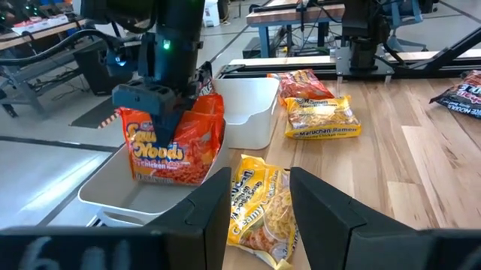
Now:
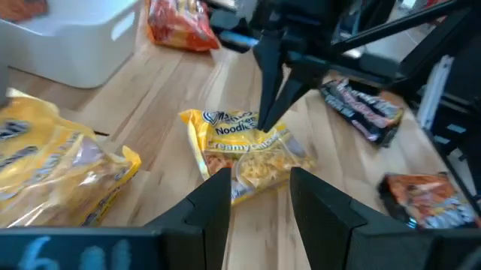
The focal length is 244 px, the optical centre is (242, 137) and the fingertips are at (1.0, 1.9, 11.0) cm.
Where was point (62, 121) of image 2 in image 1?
[267, 166]
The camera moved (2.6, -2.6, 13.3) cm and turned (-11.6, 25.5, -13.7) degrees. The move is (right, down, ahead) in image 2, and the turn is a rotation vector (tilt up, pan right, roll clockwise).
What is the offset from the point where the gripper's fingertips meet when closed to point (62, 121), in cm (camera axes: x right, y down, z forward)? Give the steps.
Same point in image 1: (267, 166)
Lens distortion: small
Without the rotation = (267, 166) rotated by (11.6, -25.5, 13.7) degrees = (154, 108)
Parallax in x = 154 - 62 = 92 px
Pixels from centre = 154 - 242 = -88 px
Depth = (focal length * move right - pixels from centre * move ahead) / parallax = (244 * 2.6 - (-88) * 13.3) / 92 = (634.4 - (-1170.4)) / 92 = 1804.8 / 92 = 19.6 cm
Right of the camera: about -14.6 cm
Down from the camera: about -1.2 cm
From the fingertips = (right, down, depth) - fingertips = (-14.6, -1.2, 19.6) - (1.0, 1.9, 11.0) = (-15.6, -3.1, 8.6) cm
If I closed now, would that point be between the fingertips? no
